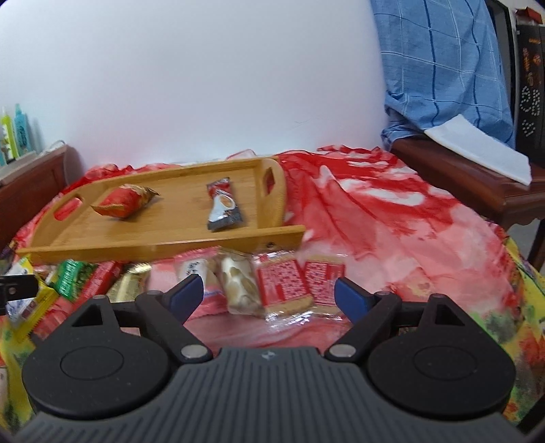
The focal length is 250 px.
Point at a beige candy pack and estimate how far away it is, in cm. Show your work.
Pixel: (238, 282)
Endpoints: (223, 289), (257, 281)
Apparent size = √((257 - 223)² + (289 - 281)²) = 35 px
Actual size ≈ 2.7 cm
Distance = focal length × actual size / apparent size = 250 × 2.7 / 35 = 19.3 cm
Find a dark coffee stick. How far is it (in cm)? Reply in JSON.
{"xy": [223, 210], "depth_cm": 26.8}
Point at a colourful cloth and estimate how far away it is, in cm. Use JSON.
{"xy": [391, 218], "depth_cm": 28.0}
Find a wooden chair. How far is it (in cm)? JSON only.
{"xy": [477, 184], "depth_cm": 32.4}
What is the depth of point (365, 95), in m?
0.612
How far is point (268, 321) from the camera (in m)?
0.168
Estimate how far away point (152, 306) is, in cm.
7.9
